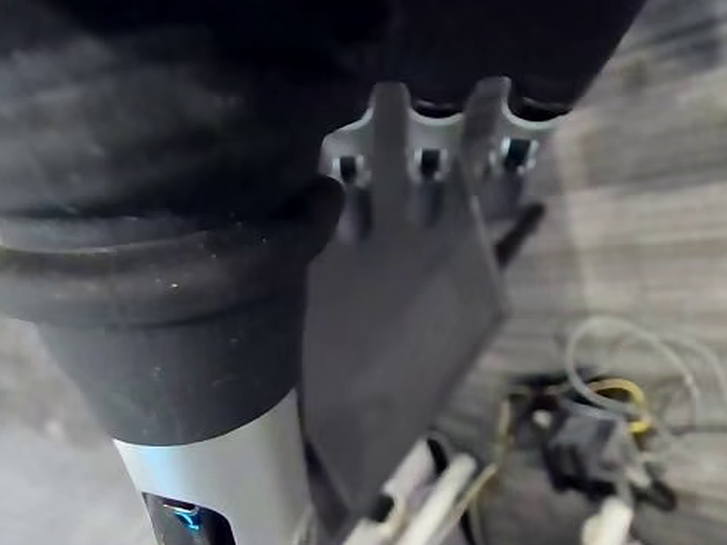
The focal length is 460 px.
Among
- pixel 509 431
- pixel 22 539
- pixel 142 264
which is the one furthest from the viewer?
pixel 509 431

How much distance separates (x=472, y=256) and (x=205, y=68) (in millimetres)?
535

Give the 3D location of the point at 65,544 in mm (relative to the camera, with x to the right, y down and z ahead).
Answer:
(-166, 152, 269)

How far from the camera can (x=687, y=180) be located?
59.3cm

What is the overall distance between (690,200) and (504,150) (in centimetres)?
60.9

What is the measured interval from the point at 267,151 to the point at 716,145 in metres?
0.68

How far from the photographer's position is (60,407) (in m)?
0.27

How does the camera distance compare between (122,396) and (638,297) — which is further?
(638,297)

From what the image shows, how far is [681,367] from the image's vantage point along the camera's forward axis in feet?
2.44

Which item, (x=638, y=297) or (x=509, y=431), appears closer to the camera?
(x=638, y=297)

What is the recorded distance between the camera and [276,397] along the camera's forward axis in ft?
0.28

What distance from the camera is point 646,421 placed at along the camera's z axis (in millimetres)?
822

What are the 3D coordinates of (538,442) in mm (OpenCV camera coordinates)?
(383, 369, 994)

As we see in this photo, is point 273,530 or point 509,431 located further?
point 509,431

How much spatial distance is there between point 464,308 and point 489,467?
2.576 ft

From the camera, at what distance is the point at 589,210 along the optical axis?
69.6 cm

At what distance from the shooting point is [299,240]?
0.238 ft

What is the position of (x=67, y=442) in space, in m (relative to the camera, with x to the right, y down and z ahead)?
(-0.164, 0.095, 0.270)

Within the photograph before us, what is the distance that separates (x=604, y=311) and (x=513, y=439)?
1.428ft

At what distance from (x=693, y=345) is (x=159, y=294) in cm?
85.5

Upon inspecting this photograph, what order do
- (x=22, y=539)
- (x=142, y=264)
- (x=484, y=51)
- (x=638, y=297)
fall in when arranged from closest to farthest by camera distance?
(x=142, y=264)
(x=484, y=51)
(x=22, y=539)
(x=638, y=297)

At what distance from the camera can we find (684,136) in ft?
1.86

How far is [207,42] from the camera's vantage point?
0.176 feet
